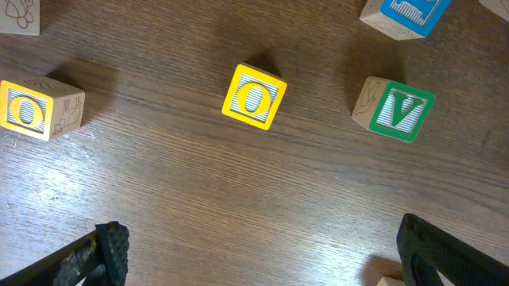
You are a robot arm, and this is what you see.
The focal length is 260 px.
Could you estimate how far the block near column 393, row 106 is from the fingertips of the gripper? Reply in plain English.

11.1 cm in a straight line.

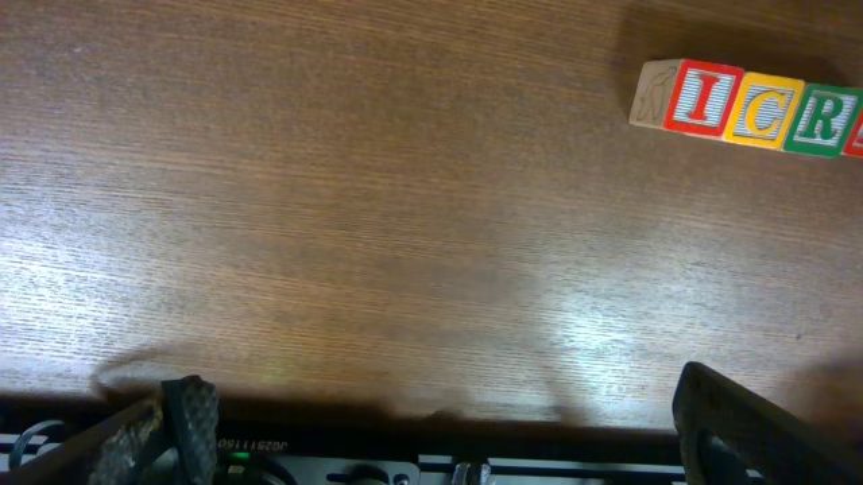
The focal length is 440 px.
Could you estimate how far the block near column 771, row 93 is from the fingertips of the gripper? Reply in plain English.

20.3 cm in a straight line.

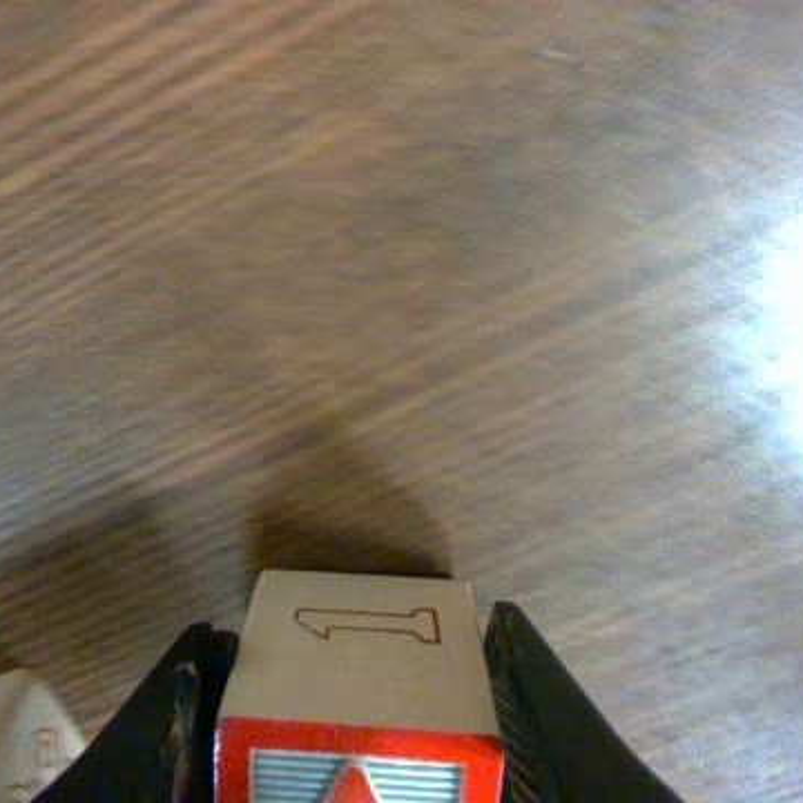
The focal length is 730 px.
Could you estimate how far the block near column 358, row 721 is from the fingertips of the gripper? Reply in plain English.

1.9 cm in a straight line.

